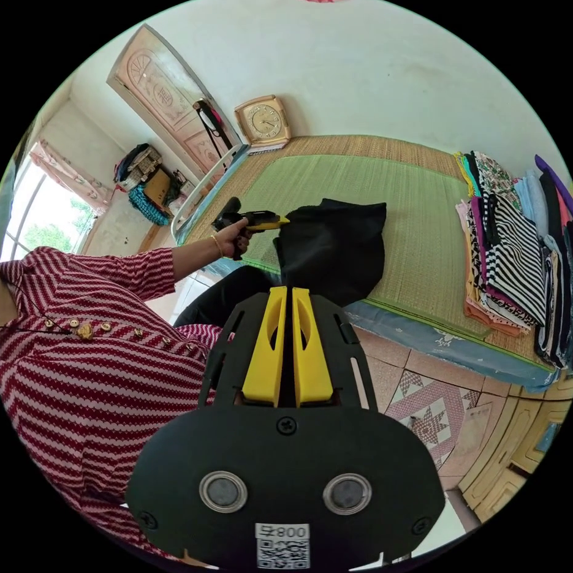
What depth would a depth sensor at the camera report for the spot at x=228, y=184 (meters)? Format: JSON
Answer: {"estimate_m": 1.066}
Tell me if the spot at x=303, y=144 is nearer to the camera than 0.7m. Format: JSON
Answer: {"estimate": false}
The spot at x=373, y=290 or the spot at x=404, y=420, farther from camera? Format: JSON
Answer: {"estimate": "spot at x=404, y=420"}
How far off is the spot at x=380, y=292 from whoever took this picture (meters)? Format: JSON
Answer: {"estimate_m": 0.464}
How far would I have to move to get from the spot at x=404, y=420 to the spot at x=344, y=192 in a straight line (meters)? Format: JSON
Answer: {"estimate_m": 1.270}
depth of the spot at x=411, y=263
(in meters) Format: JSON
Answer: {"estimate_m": 0.459}
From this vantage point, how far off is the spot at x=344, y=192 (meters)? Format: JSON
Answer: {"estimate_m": 0.666}
